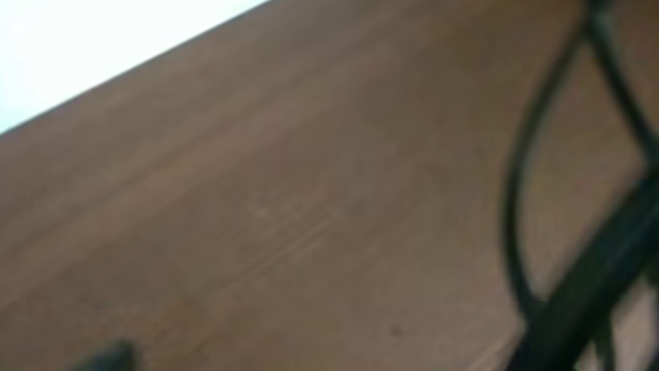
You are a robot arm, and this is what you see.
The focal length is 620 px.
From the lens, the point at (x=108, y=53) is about 0.54 m away.
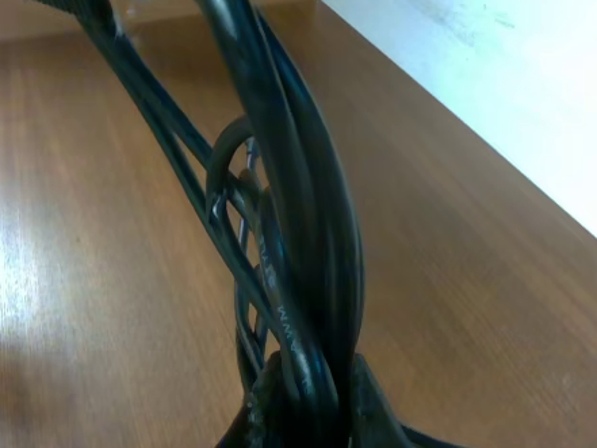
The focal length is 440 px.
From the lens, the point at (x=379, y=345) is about 0.45 m away.
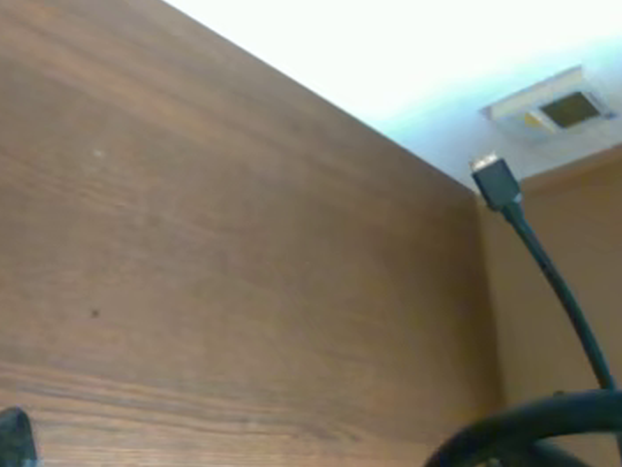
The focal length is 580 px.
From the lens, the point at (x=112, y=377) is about 0.43 m away.
